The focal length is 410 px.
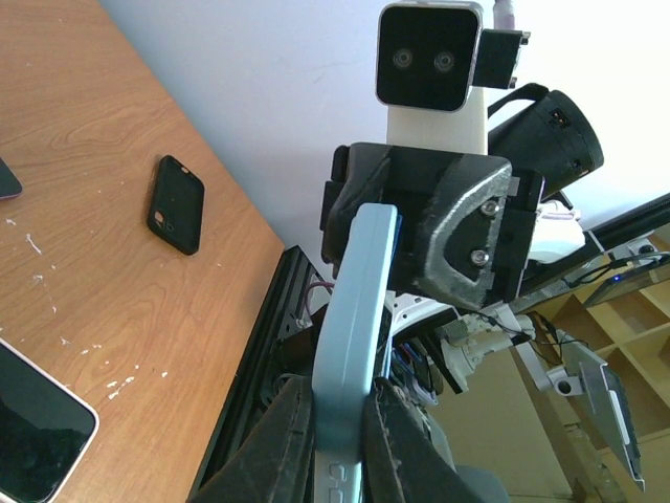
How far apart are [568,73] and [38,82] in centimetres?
76.4

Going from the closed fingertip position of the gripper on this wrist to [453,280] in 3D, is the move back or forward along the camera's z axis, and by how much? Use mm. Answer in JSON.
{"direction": "forward", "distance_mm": 64}

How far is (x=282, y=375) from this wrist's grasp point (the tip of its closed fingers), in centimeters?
45.1

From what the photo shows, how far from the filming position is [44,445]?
0.27m

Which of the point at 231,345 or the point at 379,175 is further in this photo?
the point at 231,345

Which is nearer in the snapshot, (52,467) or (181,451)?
(52,467)

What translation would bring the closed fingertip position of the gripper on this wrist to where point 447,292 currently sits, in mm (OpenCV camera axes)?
(42, -20, 57)

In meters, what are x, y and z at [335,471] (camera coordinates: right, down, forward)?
(0.001, 0.046, 0.087)

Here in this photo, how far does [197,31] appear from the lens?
2.254ft

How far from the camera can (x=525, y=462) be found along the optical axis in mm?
2978

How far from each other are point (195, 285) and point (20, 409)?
0.830ft

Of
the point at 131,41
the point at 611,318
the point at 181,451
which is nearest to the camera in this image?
the point at 181,451

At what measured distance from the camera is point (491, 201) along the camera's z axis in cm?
16.8

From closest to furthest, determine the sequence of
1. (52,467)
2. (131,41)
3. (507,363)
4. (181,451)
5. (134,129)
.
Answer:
(52,467) < (181,451) < (134,129) < (131,41) < (507,363)

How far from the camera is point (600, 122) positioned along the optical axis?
708 millimetres

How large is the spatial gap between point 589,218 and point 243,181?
2.217 ft

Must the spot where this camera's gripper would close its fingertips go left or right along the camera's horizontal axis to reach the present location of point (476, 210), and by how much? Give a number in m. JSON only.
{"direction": "right", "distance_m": 0.060}

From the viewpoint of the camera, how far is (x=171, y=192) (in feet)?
1.81

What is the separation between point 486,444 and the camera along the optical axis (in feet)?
10.20

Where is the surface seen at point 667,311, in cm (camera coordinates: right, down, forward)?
(296.8, 52.1, 358.1)

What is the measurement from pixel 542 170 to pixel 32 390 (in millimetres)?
367

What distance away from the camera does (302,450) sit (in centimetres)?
6.4

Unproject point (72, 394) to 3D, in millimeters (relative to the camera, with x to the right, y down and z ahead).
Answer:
(-193, 106, 302)

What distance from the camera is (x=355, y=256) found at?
0.10m

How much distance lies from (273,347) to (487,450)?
10.237 feet

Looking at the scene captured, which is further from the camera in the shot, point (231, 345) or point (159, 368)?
point (231, 345)

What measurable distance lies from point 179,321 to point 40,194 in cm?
18.4
